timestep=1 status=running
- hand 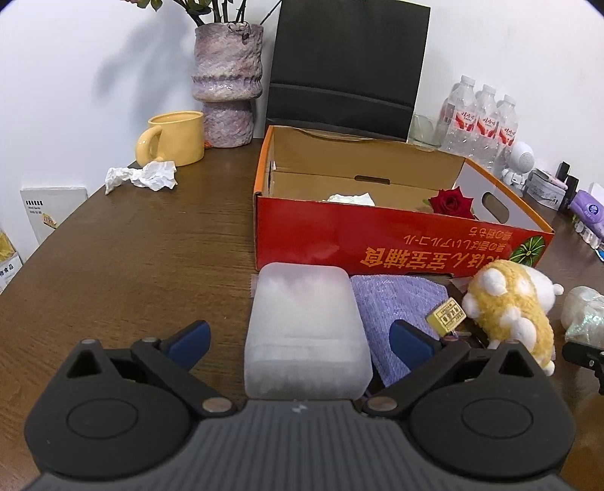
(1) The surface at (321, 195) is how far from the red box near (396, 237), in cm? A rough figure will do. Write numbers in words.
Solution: seventeen centimetres
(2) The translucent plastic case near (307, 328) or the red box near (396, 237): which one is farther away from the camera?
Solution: the red box
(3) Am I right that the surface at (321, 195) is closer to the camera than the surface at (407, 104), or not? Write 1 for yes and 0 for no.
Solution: 1
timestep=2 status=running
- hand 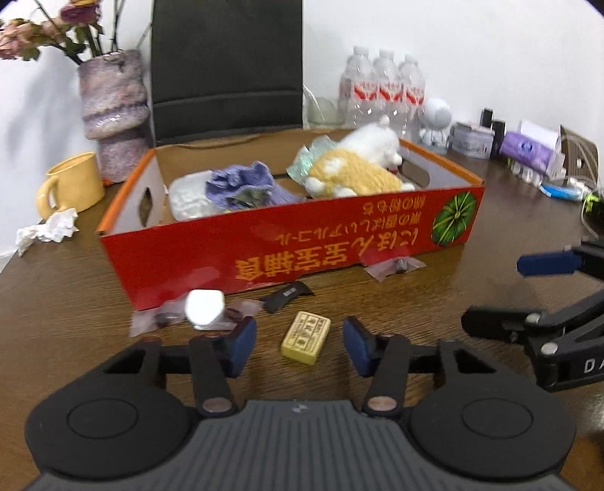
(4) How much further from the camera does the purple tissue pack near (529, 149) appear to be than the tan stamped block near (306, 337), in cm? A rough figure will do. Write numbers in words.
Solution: thirty centimetres
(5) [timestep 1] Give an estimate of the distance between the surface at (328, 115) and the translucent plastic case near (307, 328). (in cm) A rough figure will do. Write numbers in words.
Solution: forty-one centimetres
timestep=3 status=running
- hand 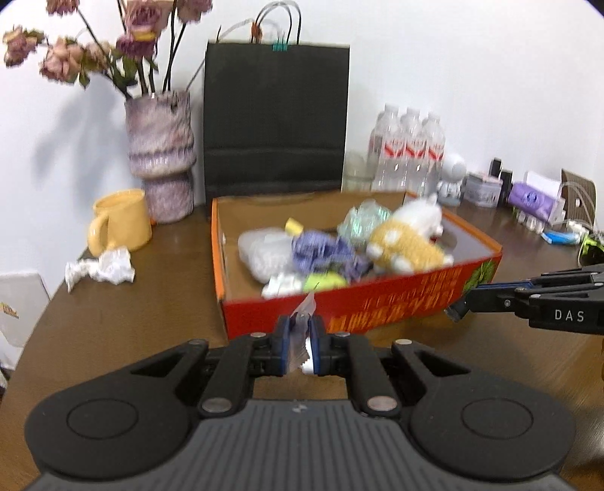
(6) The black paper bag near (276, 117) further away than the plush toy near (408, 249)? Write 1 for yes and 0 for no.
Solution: 1
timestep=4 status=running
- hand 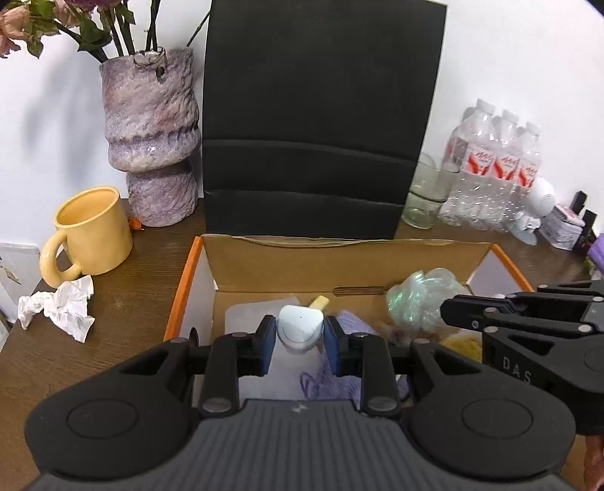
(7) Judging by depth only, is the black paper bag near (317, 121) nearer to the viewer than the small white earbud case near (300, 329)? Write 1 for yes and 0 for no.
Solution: 0
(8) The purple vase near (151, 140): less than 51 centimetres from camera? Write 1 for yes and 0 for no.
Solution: 1
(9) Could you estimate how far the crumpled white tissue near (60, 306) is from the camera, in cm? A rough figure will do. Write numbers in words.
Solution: twenty-two centimetres
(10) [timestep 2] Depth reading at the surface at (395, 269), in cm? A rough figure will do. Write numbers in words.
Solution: twenty-three centimetres
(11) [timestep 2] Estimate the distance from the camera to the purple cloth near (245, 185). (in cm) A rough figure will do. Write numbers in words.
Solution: twenty-one centimetres
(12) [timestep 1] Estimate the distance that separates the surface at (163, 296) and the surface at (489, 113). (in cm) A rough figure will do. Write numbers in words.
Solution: sixty-eight centimetres
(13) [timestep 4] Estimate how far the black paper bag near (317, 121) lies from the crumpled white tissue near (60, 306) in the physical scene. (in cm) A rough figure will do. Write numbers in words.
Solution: thirty-five centimetres
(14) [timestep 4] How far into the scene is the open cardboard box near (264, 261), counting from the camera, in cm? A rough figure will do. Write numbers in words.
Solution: twenty-seven centimetres
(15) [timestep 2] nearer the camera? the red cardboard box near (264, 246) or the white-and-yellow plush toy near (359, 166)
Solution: the red cardboard box
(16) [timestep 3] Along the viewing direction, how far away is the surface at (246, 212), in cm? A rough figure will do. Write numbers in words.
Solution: forty-one centimetres
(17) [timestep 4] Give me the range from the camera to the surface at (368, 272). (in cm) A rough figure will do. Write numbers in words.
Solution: twenty-nine centimetres
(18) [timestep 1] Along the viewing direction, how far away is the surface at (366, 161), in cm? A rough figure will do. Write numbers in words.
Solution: forty centimetres
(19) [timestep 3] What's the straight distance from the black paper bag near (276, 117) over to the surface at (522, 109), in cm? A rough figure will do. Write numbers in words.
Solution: eighty-six centimetres
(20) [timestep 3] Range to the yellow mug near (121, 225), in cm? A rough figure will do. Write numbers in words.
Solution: thirty-seven centimetres
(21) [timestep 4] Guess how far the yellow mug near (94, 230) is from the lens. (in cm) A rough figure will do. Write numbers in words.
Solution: twenty-five centimetres
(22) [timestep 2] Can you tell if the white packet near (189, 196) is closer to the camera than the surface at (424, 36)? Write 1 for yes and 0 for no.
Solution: 1
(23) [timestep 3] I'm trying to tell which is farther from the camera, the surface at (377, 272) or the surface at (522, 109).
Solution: the surface at (522, 109)
